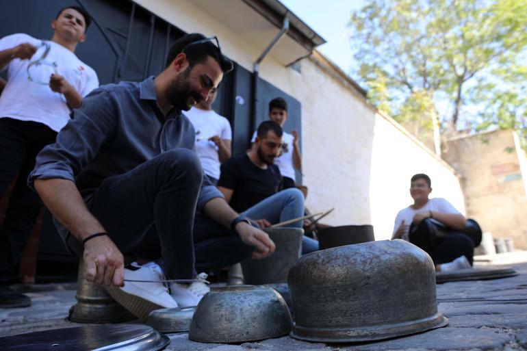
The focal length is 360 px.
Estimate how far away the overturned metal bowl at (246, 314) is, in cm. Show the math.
Opposite edges: (190, 323), (292, 318)
Real span ≈ 31.1 cm
Span in the image = √((292 − 190)² + (323 − 318)²) = 102 px
Distance = focal length × real span ÷ span in the image = 360 × 31.1 ÷ 102 = 109.8 cm
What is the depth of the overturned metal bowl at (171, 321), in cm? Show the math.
Opposite edges: (147, 322), (192, 319)
Real span ≈ 16.8 cm
Span in the image = √((192 − 147)² + (322 − 319)²) = 45 px
Distance = focal length × real span ÷ span in the image = 360 × 16.8 ÷ 45 = 134.4 cm
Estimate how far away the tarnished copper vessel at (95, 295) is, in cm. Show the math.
Opposite edges: (78, 263), (132, 319)
Real span ≈ 36.3 cm
Span in the image = √((132 − 78)² + (319 − 263)²) = 78 px
Distance = focal length × real span ÷ span in the image = 360 × 36.3 ÷ 78 = 167.5 cm
